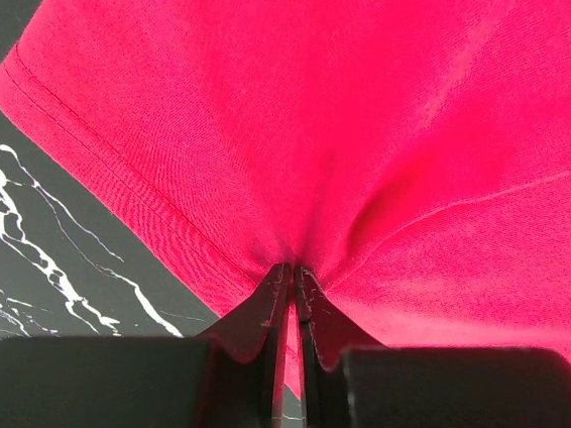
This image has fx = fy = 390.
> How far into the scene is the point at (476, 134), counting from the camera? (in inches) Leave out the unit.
4.2
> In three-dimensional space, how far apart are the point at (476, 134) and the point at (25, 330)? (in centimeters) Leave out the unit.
27.6
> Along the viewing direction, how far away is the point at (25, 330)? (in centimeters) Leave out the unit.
24.9
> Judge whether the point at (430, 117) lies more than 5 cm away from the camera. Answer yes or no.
yes
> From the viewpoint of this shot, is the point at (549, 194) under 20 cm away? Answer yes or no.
yes
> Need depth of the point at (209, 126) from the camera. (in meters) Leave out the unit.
0.127
